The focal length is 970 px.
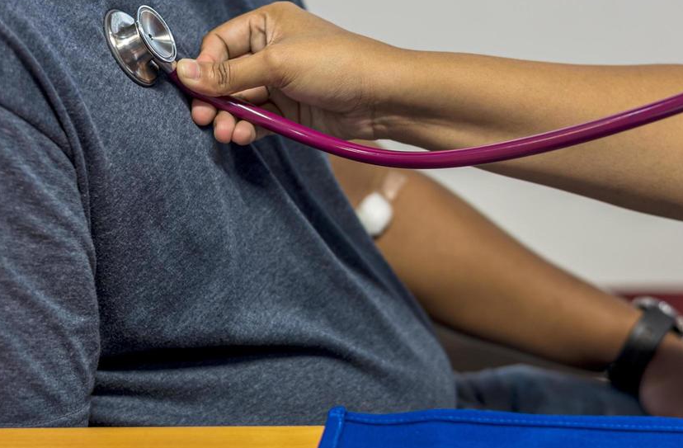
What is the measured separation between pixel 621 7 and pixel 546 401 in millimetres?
959

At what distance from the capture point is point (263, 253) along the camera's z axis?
0.86m

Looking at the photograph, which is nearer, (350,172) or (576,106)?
(576,106)

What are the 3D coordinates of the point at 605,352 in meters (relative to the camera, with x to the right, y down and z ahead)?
(0.31, 0.15, 1.15)

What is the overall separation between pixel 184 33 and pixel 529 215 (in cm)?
118

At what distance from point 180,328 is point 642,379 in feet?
1.96

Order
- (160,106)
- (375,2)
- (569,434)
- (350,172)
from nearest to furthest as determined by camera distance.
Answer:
(569,434) < (160,106) < (350,172) < (375,2)

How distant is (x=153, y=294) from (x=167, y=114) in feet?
0.47

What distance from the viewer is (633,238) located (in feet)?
6.11

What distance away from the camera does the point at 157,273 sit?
763 millimetres

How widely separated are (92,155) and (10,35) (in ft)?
0.33

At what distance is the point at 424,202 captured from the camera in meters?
1.13

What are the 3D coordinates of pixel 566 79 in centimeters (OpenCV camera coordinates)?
(19, -12, 82)

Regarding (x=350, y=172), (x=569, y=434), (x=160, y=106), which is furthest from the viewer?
(x=350, y=172)

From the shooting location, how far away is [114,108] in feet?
2.37

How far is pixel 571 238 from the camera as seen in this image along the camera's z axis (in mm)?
1883

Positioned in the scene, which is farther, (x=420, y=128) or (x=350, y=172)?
(x=350, y=172)

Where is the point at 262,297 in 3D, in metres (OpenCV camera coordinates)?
(-0.07, 0.06, 0.85)

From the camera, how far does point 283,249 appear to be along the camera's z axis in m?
0.88

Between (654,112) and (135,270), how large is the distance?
1.31 ft

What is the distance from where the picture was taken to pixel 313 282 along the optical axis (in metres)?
0.91

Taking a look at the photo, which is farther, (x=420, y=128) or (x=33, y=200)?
(x=420, y=128)

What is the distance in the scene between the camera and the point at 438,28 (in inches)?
71.5
